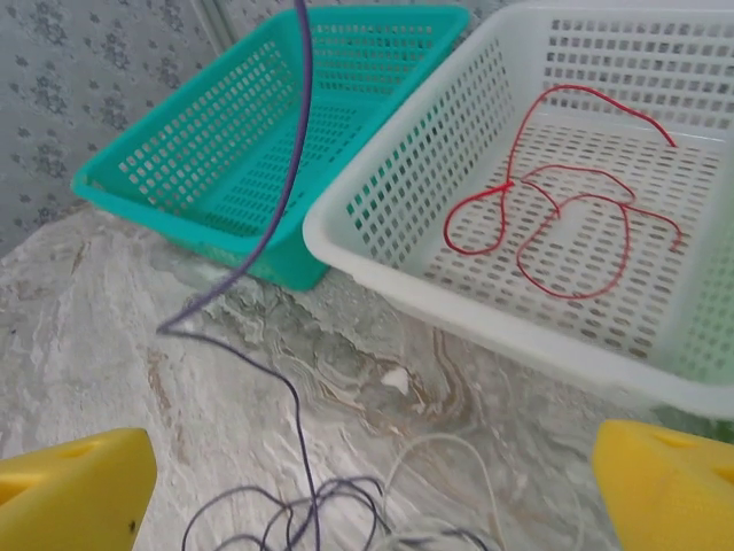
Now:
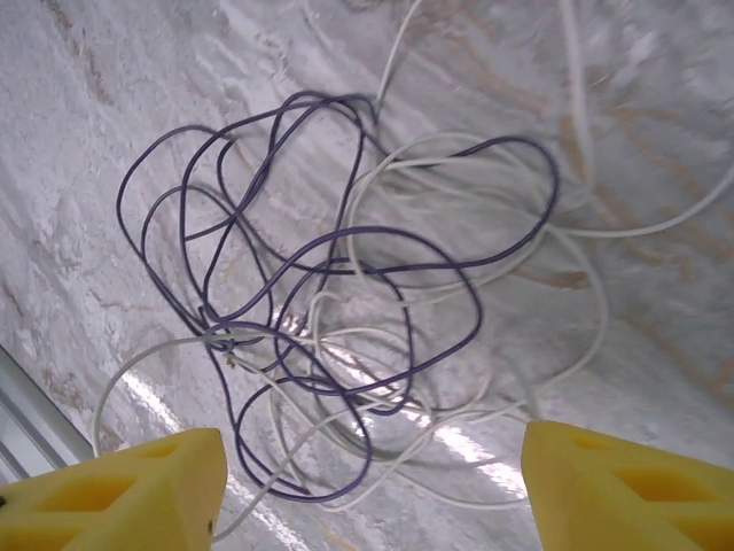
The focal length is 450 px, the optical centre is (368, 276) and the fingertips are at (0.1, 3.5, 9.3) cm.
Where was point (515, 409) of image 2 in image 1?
out of view
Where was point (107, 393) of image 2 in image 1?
out of view
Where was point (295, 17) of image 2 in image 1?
[335, 433]
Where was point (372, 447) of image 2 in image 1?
out of view
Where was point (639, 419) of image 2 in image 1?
out of view
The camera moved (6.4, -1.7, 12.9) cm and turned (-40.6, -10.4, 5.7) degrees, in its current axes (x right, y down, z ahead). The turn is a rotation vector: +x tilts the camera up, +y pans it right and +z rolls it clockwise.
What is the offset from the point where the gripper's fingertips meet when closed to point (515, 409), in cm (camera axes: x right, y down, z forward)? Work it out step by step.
Same point in image 1: out of view, so can't triangulate
Depth ≈ 14.7 cm
Right of the camera = (x - centre x) × depth / focal length = (515 - 368) × 14.7 / 450 = 4.8 cm
Down from the camera = (y - centre y) × depth / focal length = (409 - 276) × 14.7 / 450 = 4.3 cm
From the fingertips = (right, down, depth) - fingertips = (4.8, 4.3, 14.7) - (0.1, 3.5, 9.3) = (4.7, 0.8, 5.4) cm
Would the fingertips close on that exact spot? no
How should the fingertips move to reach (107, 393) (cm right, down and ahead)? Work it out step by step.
Same point in image 1: out of view, so can't triangulate
Depth ≈ 21.6 cm
Right of the camera ≈ -12.7 cm
Down from the camera ≈ 5.7 cm
From the fingertips = (right, down, depth) - fingertips = (-12.7, 5.7, 21.6) - (0.1, 3.5, 9.3) = (-12.8, 2.2, 12.3) cm
Would the fingertips close on that exact spot? no
